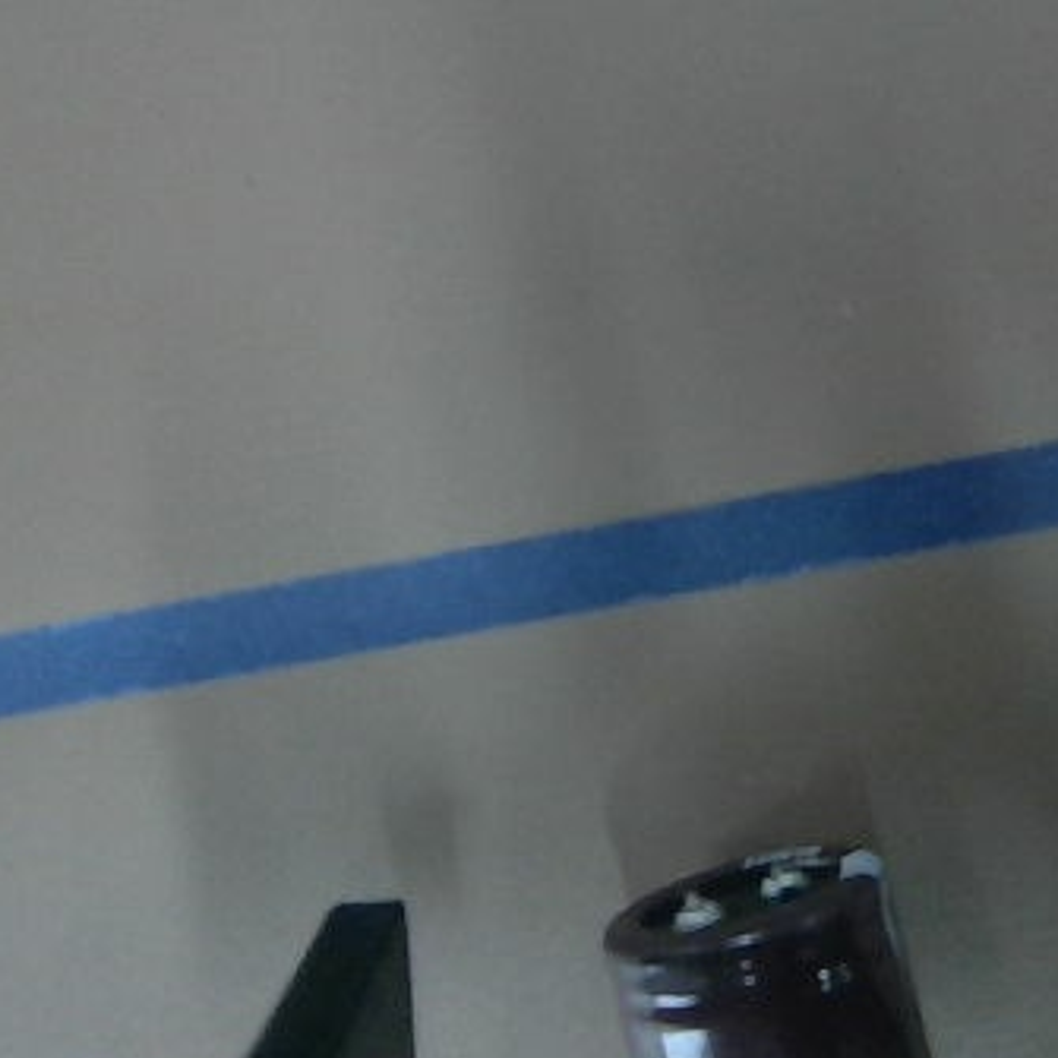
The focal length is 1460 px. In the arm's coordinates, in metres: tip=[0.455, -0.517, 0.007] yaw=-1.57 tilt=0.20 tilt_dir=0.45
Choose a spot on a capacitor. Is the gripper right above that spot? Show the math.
Capacitor: pixel (772, 1009)
Spot straight below the gripper: (841, 930)
Error right in the picture ≈ -0.007 m
Error up in the picture ≈ -0.001 m
Picture right, in the arm's axes = (cos(yaw), sin(yaw)) = (cos(-1.57), sin(-1.57)) = (0.001, -1.000)
Picture up, in the arm's axes = (-sin(yaw), cos(yaw)) = (1.000, 0.001)
Move = error right × picture right + error up × picture up = -0.007 × (0.001, -1.000) + (-0.001) × (1.000, 0.001) = (-0.001, 0.007) m
Goal = tip + move = (0.455, -0.517) + (-0.001, 0.007) = (0.454, -0.510) m
Distance to move = √((-0.001)² + 0.007²) = 0.007 m
Lined up (within 0.02 m)? 0.007 < 0.02, so yes
